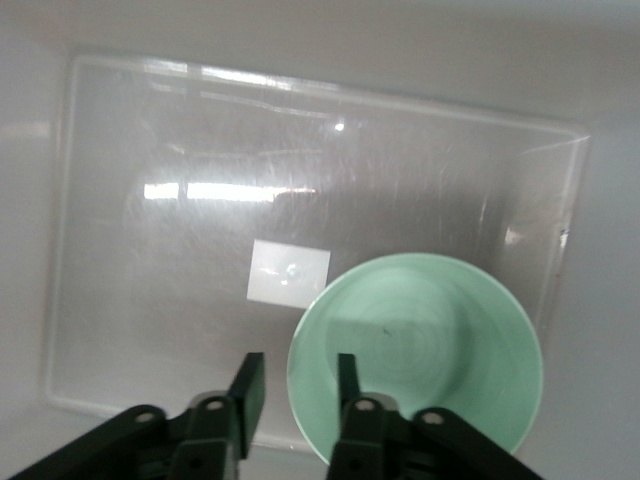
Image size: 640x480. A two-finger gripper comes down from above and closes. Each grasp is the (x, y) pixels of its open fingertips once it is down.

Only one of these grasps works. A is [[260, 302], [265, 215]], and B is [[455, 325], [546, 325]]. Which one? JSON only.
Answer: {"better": "B", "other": "misses"}

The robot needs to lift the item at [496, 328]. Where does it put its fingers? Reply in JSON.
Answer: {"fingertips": [[429, 305], [434, 220]]}

